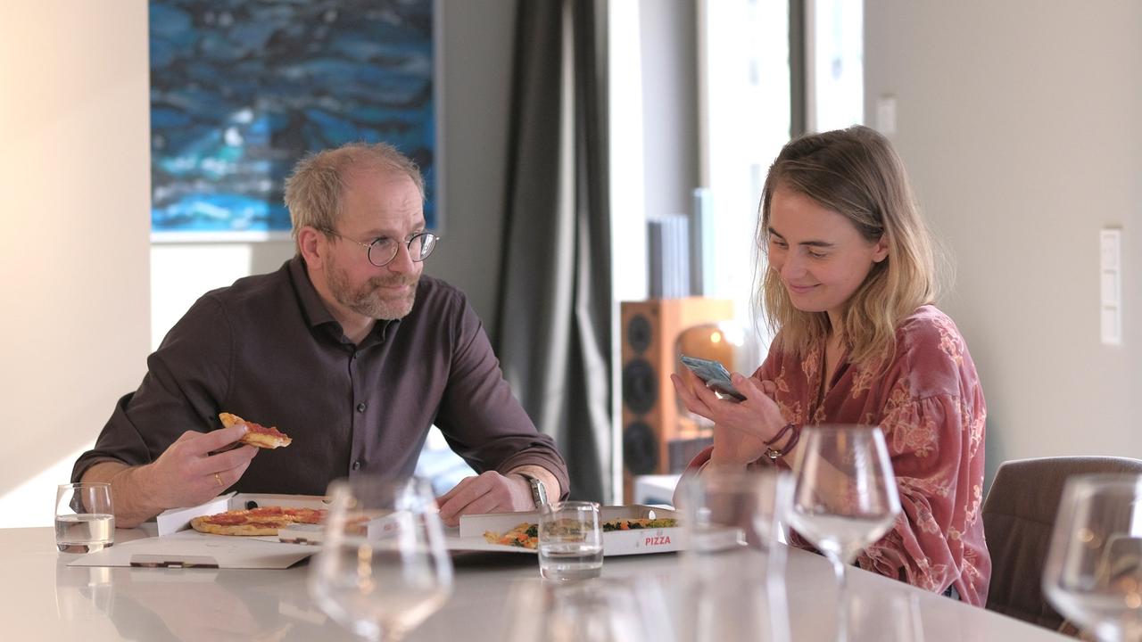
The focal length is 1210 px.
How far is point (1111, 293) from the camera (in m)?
2.99
